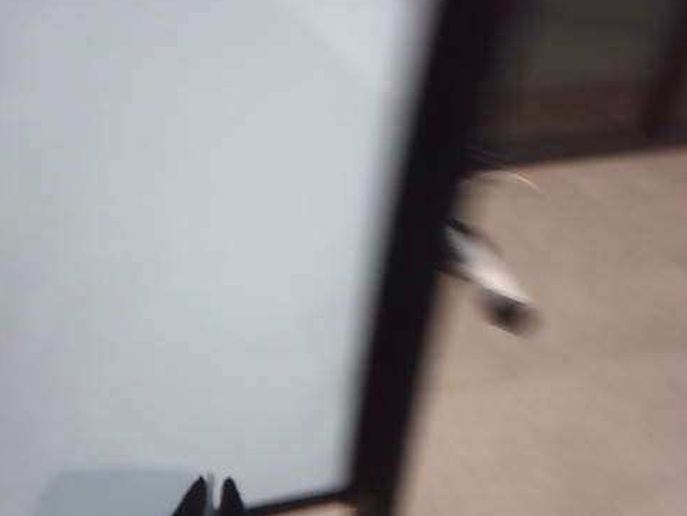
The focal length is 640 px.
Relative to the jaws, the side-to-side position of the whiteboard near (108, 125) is 6 cm left.
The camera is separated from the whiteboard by 25 cm.
